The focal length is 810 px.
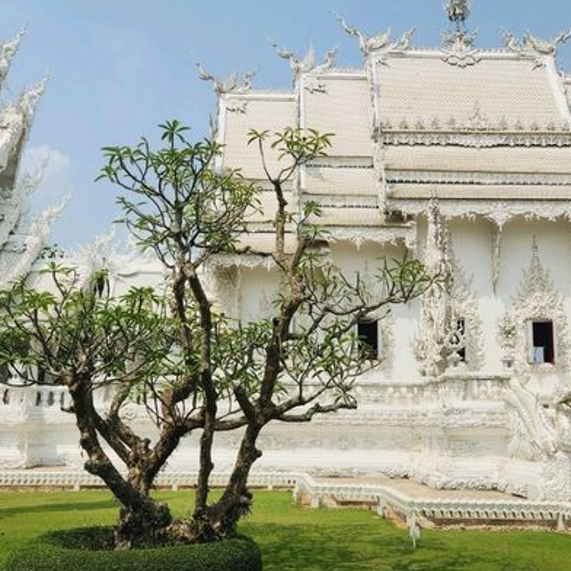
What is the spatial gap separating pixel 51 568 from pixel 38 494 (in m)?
7.65

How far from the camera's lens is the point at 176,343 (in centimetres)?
698

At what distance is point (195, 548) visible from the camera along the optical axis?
5403 millimetres

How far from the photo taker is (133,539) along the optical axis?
235 inches

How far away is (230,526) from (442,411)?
286 inches

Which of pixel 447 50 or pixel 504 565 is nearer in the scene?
pixel 504 565

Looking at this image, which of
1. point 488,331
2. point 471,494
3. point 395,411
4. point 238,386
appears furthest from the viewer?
point 488,331

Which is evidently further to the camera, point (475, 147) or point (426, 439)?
point (475, 147)

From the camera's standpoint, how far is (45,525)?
9252 millimetres

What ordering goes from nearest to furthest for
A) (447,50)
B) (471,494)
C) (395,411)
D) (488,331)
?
1. (471,494)
2. (395,411)
3. (488,331)
4. (447,50)

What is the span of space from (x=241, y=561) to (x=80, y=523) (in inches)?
165

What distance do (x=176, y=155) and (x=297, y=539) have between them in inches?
171

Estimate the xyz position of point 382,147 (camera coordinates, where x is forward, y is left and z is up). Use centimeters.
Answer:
(2029, -243, 345)

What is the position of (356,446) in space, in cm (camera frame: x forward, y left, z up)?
(1432, -125, -284)

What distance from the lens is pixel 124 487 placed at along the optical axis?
227 inches

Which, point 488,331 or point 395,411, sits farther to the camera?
point 488,331

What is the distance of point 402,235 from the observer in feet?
59.8

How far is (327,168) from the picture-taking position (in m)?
20.8

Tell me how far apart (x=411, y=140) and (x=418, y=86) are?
3.22 meters

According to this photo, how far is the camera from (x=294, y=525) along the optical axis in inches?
368

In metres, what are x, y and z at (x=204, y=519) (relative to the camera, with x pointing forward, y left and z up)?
(6.11, 0.61, -1.76)

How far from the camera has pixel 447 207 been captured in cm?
1809

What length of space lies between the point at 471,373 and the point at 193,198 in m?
7.93
